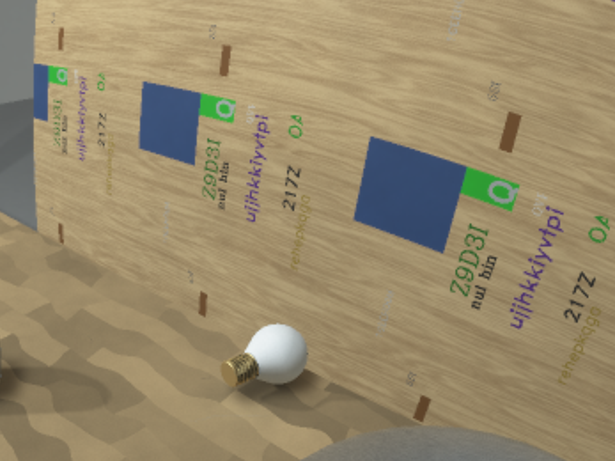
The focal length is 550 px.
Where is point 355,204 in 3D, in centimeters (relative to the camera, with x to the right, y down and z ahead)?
(4.7, -2.6, 54.0)

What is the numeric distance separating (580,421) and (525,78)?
32.6 centimetres

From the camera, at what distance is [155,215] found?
2.267 ft

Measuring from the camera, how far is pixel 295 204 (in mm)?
576

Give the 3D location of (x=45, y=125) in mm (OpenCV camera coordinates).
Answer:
(-399, -172, 768)

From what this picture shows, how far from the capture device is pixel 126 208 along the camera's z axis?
717mm

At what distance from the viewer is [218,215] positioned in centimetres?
63.5

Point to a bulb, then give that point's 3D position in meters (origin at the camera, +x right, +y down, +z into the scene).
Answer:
(268,357), at (-0.019, 0.062, 0.261)

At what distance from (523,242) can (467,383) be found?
163mm

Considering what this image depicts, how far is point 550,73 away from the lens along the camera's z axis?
1.351ft

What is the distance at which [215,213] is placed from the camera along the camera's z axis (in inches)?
25.07

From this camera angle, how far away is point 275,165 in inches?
22.66

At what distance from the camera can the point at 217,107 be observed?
0.594 metres
